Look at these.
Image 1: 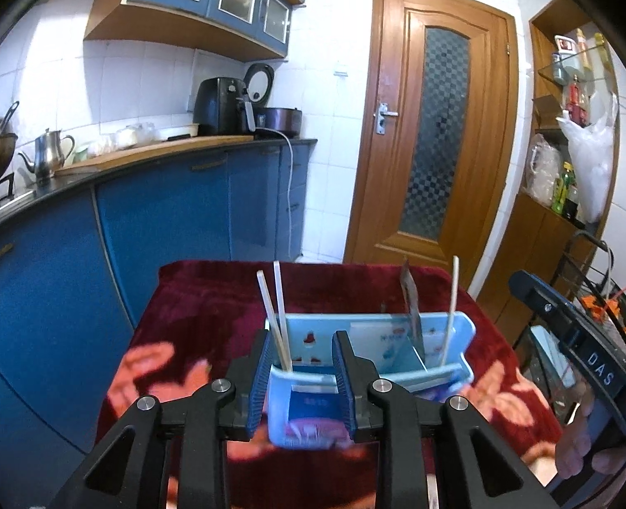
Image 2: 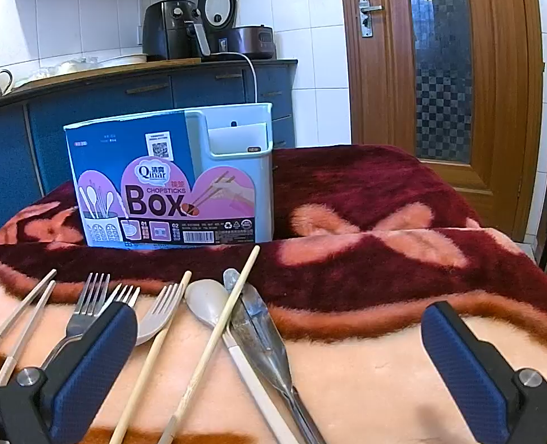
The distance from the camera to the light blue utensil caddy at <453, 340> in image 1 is 8.8 inches.
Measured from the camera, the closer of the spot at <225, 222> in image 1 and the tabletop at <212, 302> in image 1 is the tabletop at <212, 302> in image 1.
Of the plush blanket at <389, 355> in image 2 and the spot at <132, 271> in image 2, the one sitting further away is the spot at <132, 271> in image 2.
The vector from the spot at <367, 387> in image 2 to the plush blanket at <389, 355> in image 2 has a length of 1.0 inches.
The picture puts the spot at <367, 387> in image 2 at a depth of 5.7 inches.
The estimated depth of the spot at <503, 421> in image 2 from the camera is 2.2 inches.
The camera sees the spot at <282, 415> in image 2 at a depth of 5.3 inches.
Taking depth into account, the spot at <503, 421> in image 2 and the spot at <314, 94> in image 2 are 64.5 inches apart.
